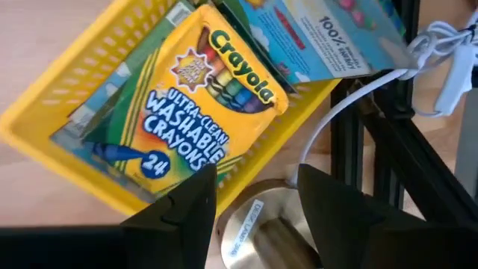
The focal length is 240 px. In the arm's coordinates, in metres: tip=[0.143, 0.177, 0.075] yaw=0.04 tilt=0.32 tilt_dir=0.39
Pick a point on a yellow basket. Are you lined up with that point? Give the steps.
Yellow basket: pixel (35, 116)
Going straight down, the gripper lands at: (232, 144)
Error right in the image ≈ -0.098 m
Error up in the image ≈ 0.025 m
Image right, in the arm's axes = (cos(yaw), sin(yaw)) = (cos(0.04), sin(0.04)) = (0.999, 0.040)
Image up, in the arm's axes = (-sin(yaw), cos(yaw)) = (-0.040, 0.999)
Move = error right × image right + error up × image up = -0.098 × (0.999, 0.040) + 0.025 × (-0.040, 0.999) = (-0.099, 0.021) m
New position = tip + move = (0.143, 0.177) + (-0.099, 0.021) = (0.044, 0.198) m
Distance to move = √((-0.099)² + 0.021²) = 0.101 m
Lined up (within 0.02 m)? 0.101 ≥ 0.02, so no
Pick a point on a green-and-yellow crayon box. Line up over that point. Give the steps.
Green-and-yellow crayon box: pixel (203, 98)
Going straight down, the gripper lands at: (232, 144)
Error right in the image ≈ -0.018 m
Error up in the image ≈ 0.030 m
Image right, in the arm's axes = (cos(yaw), sin(yaw)) = (cos(0.04), sin(0.04)) = (0.999, 0.040)
Image up, in the arm's axes = (-sin(yaw), cos(yaw)) = (-0.040, 0.999)
Move = error right × image right + error up × image up = -0.018 × (0.999, 0.040) + 0.030 × (-0.040, 0.999) = (-0.019, 0.029) m
New position = tip + move = (0.143, 0.177) + (-0.019, 0.029) = (0.124, 0.206) m
Distance to move = √((-0.019)² + 0.029²) = 0.035 m
Lined up before the move (within 0.02 m)? 0.035 ≥ 0.02, so no
